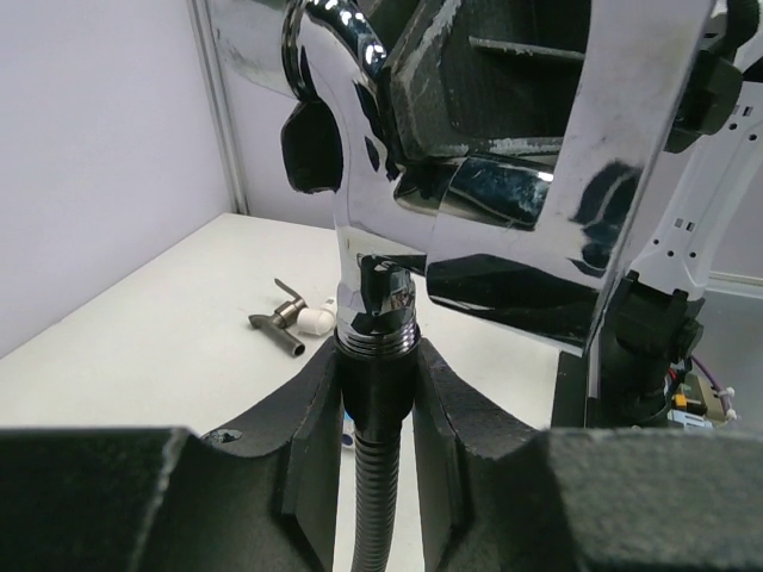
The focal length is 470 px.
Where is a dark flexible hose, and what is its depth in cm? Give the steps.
Position in the image: (377, 459)
Endpoints: (356, 502), (394, 503)
Apparent size = sqrt((394 - 356)^2 + (503 - 502)^2) = 38 px
True size ≈ 1.2 cm
Distance = focal length * true size / apparent size = 470 * 1.2 / 38 = 14.8 cm
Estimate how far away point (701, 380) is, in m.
0.553
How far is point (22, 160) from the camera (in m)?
0.605
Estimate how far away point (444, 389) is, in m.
0.100
